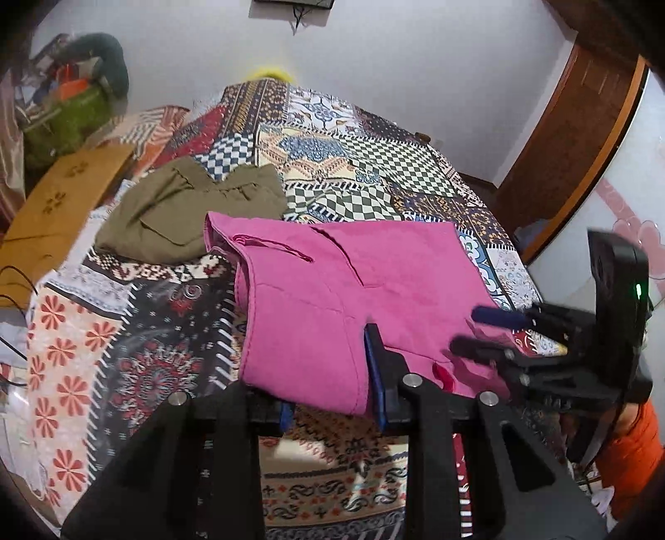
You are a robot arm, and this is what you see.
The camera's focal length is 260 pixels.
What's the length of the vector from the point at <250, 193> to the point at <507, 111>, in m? 2.222 m
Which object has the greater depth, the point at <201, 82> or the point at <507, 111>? the point at <507, 111>
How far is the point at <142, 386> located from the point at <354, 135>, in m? 0.636 m
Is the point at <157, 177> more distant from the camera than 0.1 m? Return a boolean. true
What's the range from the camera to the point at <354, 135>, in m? 0.573 m
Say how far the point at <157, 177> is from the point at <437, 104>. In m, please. 1.777 m
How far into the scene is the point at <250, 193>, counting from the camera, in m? 0.324 m
